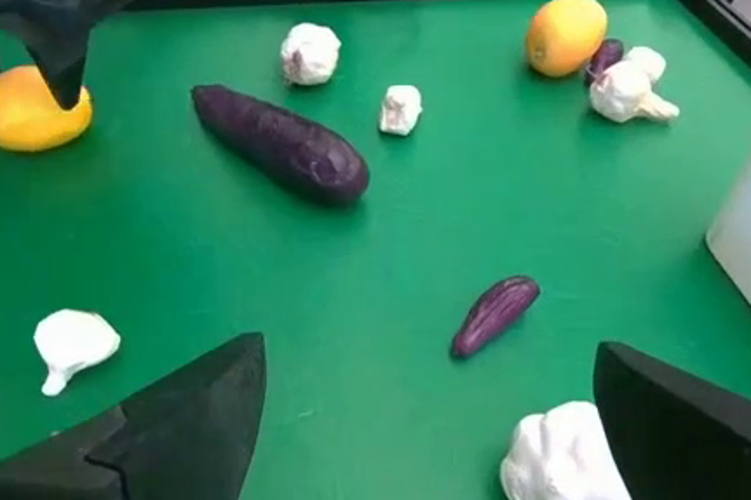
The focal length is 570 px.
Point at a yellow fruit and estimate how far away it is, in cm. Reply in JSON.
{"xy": [565, 35], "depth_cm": 43.8}
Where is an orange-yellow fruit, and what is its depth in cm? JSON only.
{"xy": [20, 119], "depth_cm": 34.9}
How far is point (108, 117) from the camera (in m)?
0.403
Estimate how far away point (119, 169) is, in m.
0.369
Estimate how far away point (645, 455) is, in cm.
9.0
